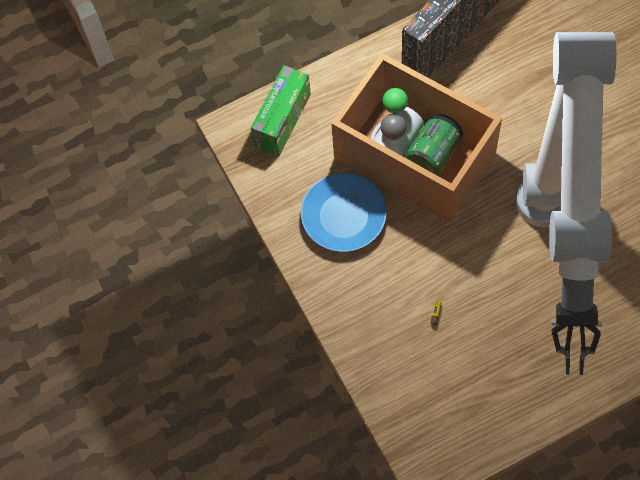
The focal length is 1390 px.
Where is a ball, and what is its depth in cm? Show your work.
Position in the image: (393, 126)
Edges: (384, 117), (402, 135)
Span in pixels = √((402 - 384)² + (135 - 117)²) = 25 px
Physical span ≈ 5.6 cm
Depth = focal length × physical span / span in pixels = 1390 × 5.6 / 25 = 311.4 cm
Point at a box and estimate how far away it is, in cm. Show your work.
Position in the image: (281, 110)
Edges: (261, 149), (300, 71)
Span in pixels = √((300 - 261)² + (149 - 71)²) = 87 px
Physical span ≈ 19.5 cm
Depth = focal length × physical span / span in pixels = 1390 × 19.5 / 87 = 311.6 cm
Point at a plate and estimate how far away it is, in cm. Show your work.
Position in the image: (343, 212)
Edges: (301, 212), (385, 212)
Span in pixels = 385 - 301 = 84 px
Physical span ≈ 18.3 cm
Depth = focal length × physical span / span in pixels = 1390 × 18.3 / 84 = 302.8 cm
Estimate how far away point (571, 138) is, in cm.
241.7
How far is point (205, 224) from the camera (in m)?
4.06
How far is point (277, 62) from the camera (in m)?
4.26
